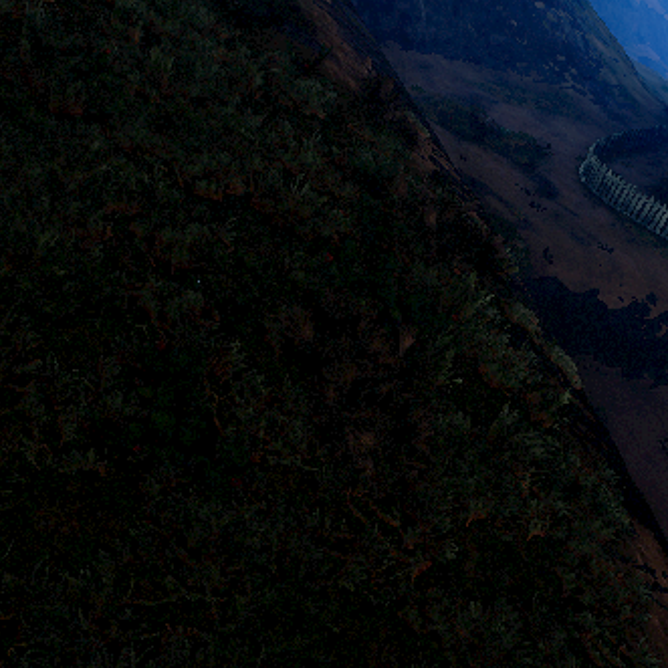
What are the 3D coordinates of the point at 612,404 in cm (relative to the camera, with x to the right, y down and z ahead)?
(737, 192, 1626)

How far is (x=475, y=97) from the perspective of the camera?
31062 millimetres

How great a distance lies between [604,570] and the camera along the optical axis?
171 inches

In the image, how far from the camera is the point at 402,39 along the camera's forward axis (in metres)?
33.3

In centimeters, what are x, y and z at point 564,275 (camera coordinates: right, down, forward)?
(661, -153, 1835)

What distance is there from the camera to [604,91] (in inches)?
1567

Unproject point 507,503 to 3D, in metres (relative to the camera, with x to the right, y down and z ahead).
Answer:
(1.24, 1.22, 4.35)

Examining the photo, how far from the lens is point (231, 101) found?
684 cm

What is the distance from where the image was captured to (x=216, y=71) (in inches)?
288

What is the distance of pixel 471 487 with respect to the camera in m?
4.28

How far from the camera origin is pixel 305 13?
1236cm

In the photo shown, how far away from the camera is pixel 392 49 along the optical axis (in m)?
32.5
